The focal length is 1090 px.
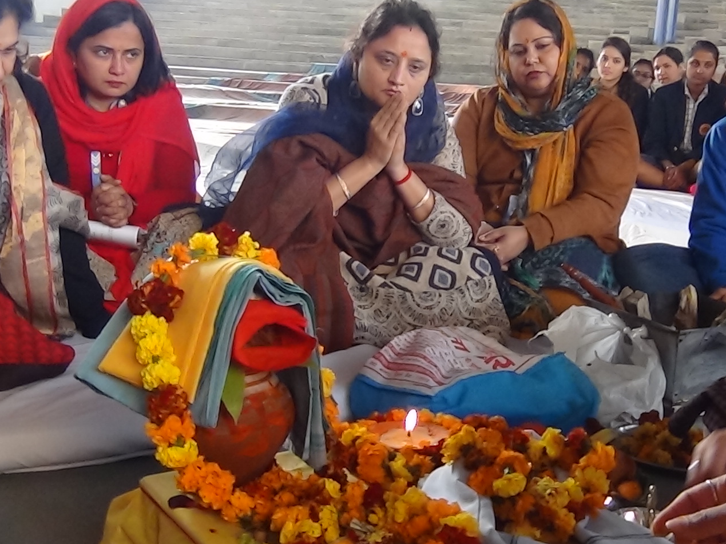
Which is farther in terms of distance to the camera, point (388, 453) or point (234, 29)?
point (234, 29)

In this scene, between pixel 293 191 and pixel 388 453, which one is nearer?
pixel 388 453

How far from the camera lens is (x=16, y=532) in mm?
2085

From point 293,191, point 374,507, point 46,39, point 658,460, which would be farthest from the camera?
point 46,39

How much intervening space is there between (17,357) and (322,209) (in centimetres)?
85

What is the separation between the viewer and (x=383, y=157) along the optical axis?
2893 millimetres

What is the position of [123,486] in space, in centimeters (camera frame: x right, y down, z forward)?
(-50, 45, 231)

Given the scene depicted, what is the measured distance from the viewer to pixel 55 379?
256 centimetres

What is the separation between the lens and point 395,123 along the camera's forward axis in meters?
2.86

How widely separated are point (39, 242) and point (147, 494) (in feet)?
3.93

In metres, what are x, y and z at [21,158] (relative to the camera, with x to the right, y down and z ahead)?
(-0.85, -0.28, 2.72)

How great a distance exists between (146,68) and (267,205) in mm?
648

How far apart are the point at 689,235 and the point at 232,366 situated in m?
2.68

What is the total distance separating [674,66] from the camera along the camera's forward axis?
6.20 m

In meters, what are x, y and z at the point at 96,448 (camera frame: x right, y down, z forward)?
(-0.58, 0.38, 2.39)

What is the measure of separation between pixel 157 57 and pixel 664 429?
1.77 m

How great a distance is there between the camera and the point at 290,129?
2.91 meters

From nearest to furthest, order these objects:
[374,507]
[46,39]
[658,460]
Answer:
[374,507] < [658,460] < [46,39]

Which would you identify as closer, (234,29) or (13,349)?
(13,349)

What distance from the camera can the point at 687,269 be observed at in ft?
10.4

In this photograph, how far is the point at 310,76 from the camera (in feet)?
9.95

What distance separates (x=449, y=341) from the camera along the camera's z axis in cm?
265

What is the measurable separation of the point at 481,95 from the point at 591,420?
4.69 ft
